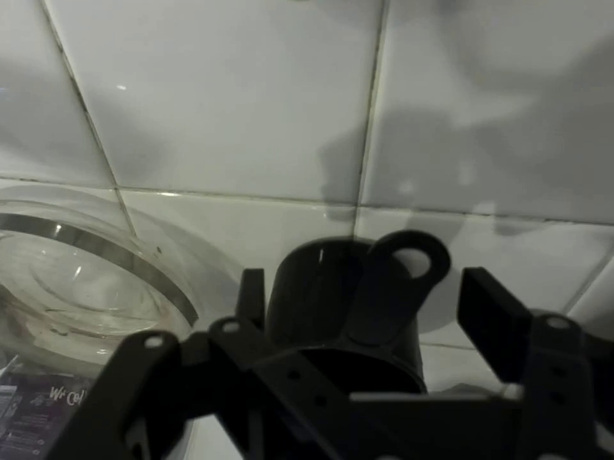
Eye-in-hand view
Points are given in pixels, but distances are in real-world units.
how far between the spot at x=339, y=434 and the spot at x=575, y=314 Answer: About 20.9 centimeters apart.
Work out whether the spot at x=213, y=73 or the desk at x=451, y=368 is the more distant one. Answer: Farther: the desk at x=451, y=368
Could you estimate how far the bottle at x=20, y=414 is from the camera? Answer: Maybe 32.1 centimeters.
which one is more distant the spot at x=362, y=174 or the spot at x=22, y=198 Answer: The spot at x=22, y=198, by depth.
How far does the camera sit from the spot at x=354, y=62? Answer: Roughly 15.6 centimeters from the viewpoint.
Looking at this photo, would you say the spot at x=529, y=99 is nearer to the camera than the spot at x=575, y=314? Write 1 for yes and 0 for no. Answer: 1
